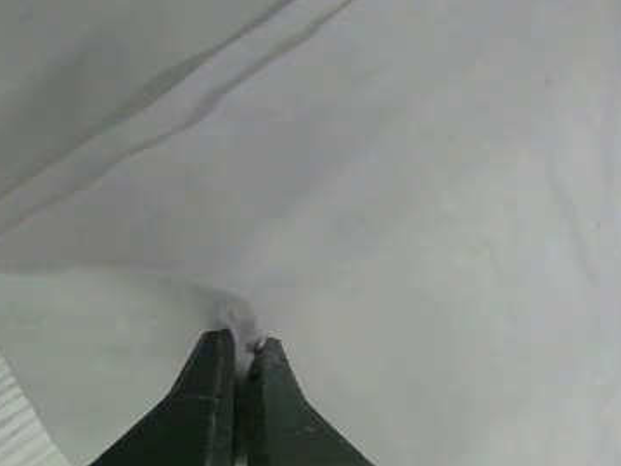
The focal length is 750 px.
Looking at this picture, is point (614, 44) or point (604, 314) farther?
point (604, 314)

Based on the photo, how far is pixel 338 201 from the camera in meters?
0.247

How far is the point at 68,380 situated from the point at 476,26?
172mm

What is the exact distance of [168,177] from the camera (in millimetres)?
219

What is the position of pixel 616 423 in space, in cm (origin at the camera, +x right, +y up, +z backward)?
(13.7, -8.6, -34.8)

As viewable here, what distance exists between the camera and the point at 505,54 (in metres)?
0.259

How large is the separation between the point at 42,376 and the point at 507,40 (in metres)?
0.186

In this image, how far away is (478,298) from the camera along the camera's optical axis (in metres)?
0.287

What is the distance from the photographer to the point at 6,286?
20.7cm

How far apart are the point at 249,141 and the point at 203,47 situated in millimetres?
31

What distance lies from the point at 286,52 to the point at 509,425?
0.185 metres

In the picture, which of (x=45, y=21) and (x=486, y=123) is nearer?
(x=45, y=21)

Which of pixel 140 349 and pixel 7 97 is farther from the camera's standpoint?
pixel 140 349

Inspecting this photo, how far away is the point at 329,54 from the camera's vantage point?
230 mm

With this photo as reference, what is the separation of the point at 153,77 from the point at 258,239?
6.1 cm

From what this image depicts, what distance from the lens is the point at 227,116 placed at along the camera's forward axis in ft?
0.726

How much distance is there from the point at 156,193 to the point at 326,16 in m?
0.073

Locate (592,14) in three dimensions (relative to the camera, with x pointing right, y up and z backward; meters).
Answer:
(0.096, 0.075, -0.270)

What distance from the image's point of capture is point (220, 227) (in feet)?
0.758

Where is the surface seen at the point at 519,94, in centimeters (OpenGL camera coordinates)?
(7.1, 4.7, -26.6)

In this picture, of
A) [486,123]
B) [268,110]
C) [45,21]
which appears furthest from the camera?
[486,123]

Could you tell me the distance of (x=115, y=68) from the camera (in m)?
0.203

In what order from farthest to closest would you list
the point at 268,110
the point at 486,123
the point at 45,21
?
the point at 486,123
the point at 268,110
the point at 45,21
